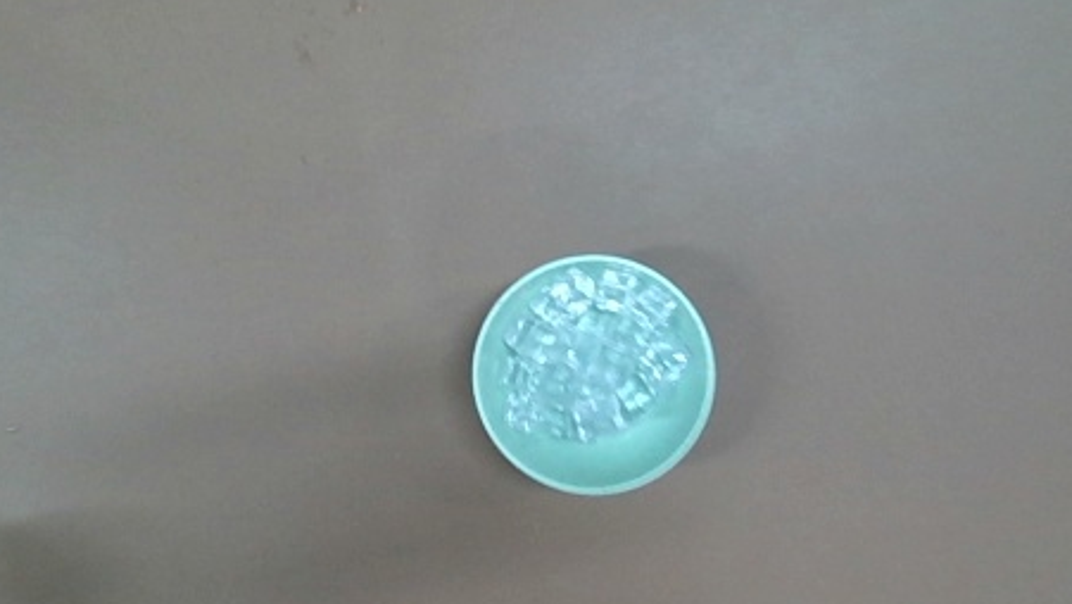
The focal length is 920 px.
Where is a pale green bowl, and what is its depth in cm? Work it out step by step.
Position in the image: (621, 464)
Endpoints: (474, 374), (714, 374)
Apparent size = 714 - 474 = 240 px
True size ≈ 13.5 cm
Depth = focal length · true size / apparent size = 920 · 13.5 / 240 = 51.8 cm
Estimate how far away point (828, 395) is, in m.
0.567
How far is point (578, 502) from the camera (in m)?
0.584
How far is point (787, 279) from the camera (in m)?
0.551
